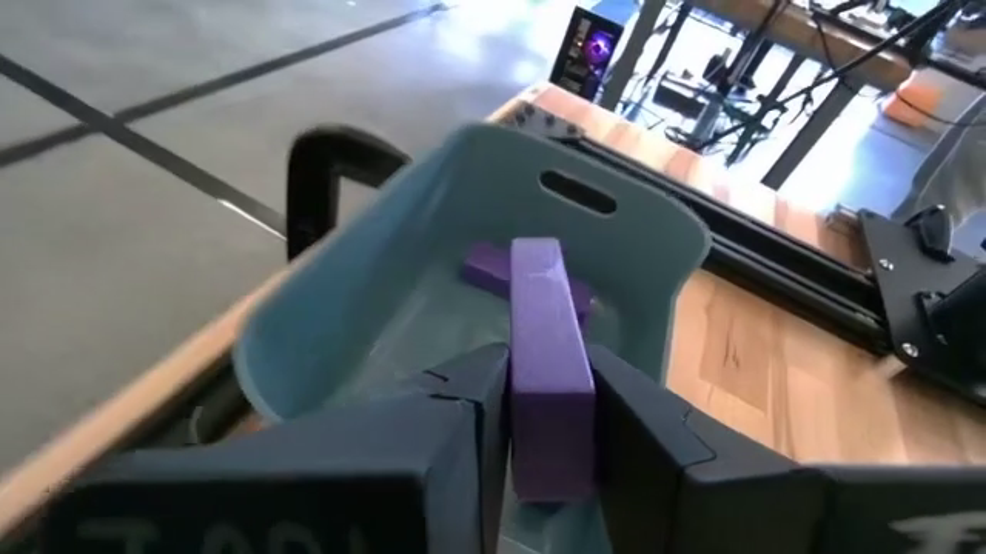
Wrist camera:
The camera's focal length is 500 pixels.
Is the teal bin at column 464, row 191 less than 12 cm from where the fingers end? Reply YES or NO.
NO.

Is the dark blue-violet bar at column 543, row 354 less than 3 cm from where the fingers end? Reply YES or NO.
YES.

